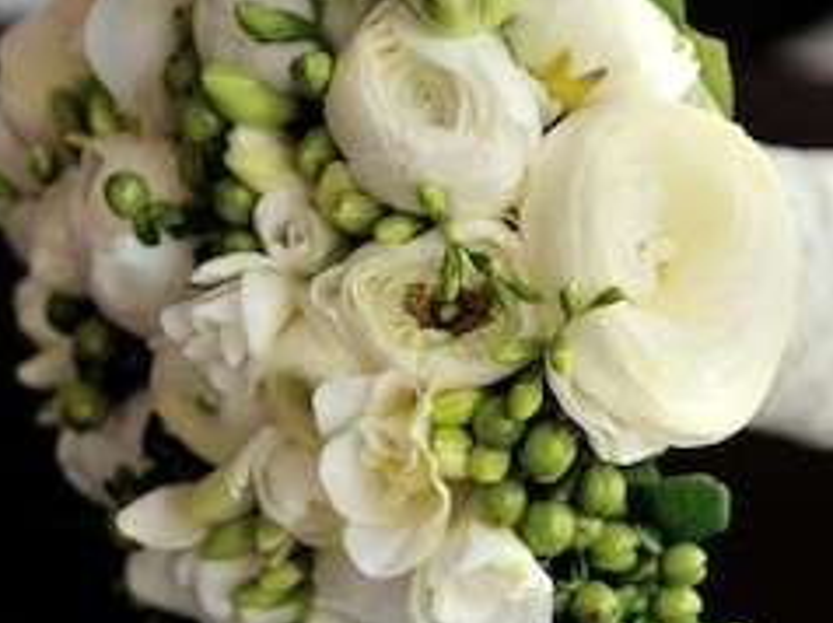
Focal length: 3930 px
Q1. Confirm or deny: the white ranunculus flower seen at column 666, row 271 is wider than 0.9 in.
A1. Yes

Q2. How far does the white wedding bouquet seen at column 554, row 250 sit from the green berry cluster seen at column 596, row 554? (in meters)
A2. Roughly 0.054 m.

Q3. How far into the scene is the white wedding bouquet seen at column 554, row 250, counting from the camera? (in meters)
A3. The white wedding bouquet seen at column 554, row 250 sits about 0.633 m away.

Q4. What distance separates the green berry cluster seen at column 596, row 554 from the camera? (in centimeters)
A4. Roughly 65.3 cm.

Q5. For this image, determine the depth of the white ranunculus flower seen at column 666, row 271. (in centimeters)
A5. The white ranunculus flower seen at column 666, row 271 sits about 64.3 cm away.

